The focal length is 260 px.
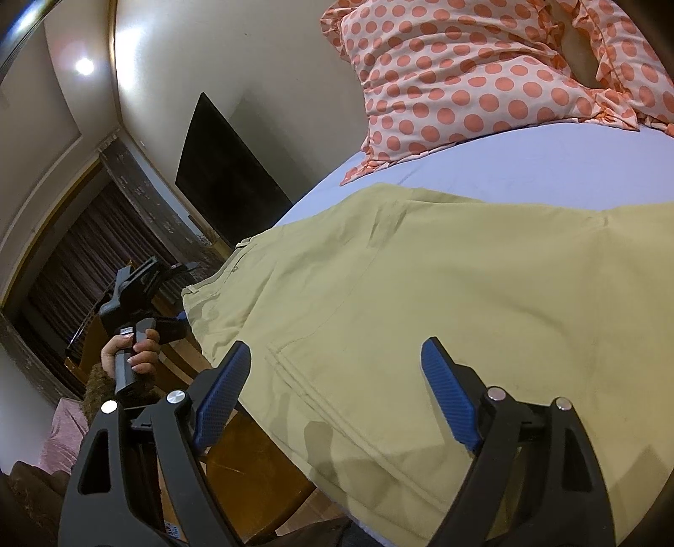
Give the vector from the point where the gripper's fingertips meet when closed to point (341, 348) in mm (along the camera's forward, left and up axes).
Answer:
(44, -2, -15)

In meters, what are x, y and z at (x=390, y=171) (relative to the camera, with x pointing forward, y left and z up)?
(0.387, -0.086, 0.163)

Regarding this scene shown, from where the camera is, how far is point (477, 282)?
145 mm

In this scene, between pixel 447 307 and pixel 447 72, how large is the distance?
1.226 feet

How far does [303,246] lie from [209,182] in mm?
1111

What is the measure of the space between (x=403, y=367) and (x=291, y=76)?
32.88 inches

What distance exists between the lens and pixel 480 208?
0.591ft

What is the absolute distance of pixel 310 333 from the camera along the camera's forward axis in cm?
20.2

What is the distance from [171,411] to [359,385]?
0.353 ft

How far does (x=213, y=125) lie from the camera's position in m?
0.734

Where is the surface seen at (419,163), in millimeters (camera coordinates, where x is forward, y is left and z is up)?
(348, -123, 164)

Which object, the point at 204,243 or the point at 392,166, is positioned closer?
the point at 392,166

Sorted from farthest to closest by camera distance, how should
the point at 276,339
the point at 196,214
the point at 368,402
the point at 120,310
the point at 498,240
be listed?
the point at 196,214
the point at 120,310
the point at 276,339
the point at 498,240
the point at 368,402

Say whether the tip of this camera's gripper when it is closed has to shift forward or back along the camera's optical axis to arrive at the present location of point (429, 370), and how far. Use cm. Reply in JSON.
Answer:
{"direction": "back", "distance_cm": 2.3}

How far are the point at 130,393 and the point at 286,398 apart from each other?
227mm

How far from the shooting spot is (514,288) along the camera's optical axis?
124mm

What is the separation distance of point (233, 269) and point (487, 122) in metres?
0.467

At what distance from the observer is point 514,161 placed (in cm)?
20.7

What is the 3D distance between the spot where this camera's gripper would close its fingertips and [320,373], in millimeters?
47

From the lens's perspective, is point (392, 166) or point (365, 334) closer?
point (365, 334)

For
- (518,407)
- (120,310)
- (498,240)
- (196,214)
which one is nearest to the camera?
(518,407)

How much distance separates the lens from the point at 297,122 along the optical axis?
2.520ft

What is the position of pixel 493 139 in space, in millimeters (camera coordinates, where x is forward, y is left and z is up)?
(268, -210, 181)

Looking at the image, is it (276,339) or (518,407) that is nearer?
(518,407)

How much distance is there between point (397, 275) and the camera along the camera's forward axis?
0.194 metres

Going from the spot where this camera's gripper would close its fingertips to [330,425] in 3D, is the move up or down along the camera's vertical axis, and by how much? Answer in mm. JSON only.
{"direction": "down", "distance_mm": 51}

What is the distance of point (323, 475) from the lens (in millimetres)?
109
